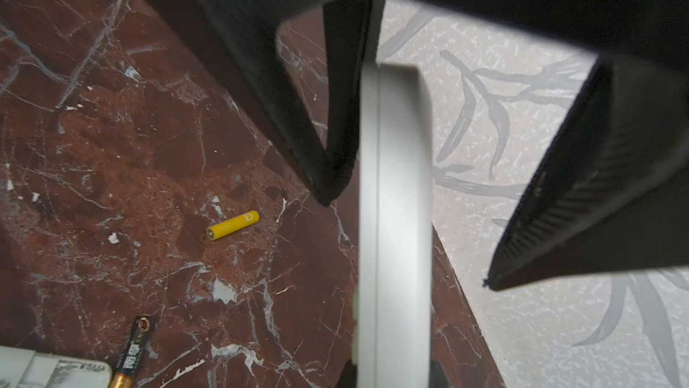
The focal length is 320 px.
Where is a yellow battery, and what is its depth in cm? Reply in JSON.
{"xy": [222, 229], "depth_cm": 25.3}
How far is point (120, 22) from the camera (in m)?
0.255
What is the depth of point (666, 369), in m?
0.490
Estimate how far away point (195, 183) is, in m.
0.258
